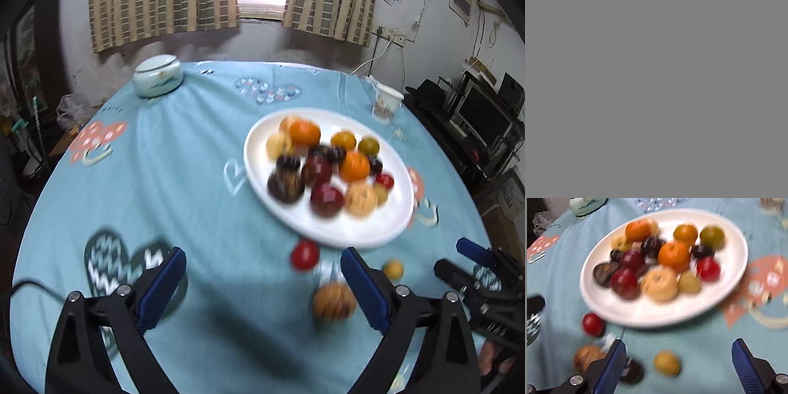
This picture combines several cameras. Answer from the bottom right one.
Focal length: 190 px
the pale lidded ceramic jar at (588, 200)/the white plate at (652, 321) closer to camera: white plate
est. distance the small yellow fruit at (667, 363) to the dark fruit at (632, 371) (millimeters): 38
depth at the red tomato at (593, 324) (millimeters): 218
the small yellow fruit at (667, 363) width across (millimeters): 30
